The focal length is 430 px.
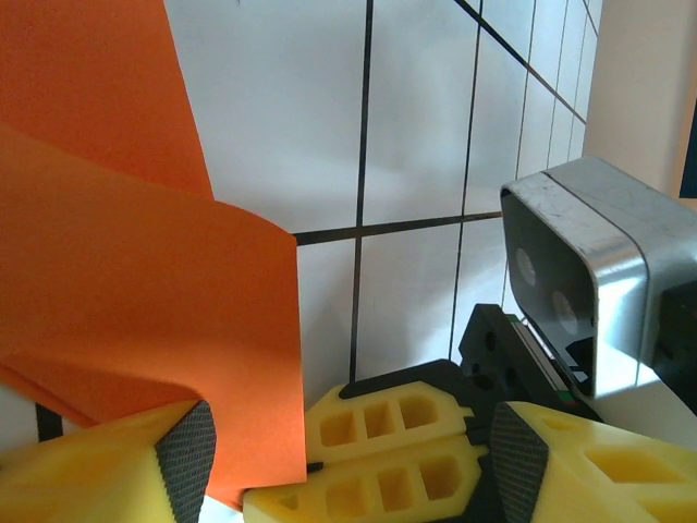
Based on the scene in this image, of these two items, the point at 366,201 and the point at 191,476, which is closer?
the point at 191,476

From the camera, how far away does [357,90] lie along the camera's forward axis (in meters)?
0.141

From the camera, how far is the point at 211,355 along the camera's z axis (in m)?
0.091

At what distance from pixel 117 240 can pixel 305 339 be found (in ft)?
0.241

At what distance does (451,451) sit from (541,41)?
0.318 m

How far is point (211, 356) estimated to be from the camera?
0.091 meters

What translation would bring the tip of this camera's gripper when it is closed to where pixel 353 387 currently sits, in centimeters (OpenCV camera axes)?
(0.1, 0.5, 4.4)

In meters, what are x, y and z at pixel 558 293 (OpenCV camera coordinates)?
(0.053, 0.007, 0.107)

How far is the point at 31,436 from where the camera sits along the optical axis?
0.077 meters

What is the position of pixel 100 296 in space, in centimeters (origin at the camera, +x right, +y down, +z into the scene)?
(-4.4, 0.6, 7.6)

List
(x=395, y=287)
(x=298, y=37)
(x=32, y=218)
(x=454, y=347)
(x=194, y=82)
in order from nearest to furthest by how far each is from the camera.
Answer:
(x=32, y=218) < (x=194, y=82) < (x=298, y=37) < (x=395, y=287) < (x=454, y=347)

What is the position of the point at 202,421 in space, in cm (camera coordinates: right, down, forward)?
(-3.0, 3.3, 9.0)

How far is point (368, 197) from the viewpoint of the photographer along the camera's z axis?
0.156 metres

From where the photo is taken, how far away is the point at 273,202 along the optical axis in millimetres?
118

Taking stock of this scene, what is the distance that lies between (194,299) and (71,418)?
1.22 inches

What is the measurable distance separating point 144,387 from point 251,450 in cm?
3.3

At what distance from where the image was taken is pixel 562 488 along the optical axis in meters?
0.065

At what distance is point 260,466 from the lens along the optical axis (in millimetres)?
107

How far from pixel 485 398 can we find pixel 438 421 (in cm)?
1.7

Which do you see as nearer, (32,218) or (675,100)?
(32,218)

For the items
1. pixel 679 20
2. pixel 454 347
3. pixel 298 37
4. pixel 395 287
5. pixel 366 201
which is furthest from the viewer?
pixel 679 20

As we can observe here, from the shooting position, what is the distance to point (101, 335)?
0.077 meters

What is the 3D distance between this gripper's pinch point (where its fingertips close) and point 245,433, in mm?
27

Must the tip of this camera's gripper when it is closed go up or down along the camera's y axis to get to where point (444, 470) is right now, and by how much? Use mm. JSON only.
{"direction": "down", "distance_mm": 20}

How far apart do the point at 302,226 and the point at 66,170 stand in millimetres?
68

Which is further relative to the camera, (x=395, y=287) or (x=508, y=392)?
(x=395, y=287)

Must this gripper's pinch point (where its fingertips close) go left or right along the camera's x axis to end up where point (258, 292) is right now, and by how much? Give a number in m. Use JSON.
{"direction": "left", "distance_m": 0.020}
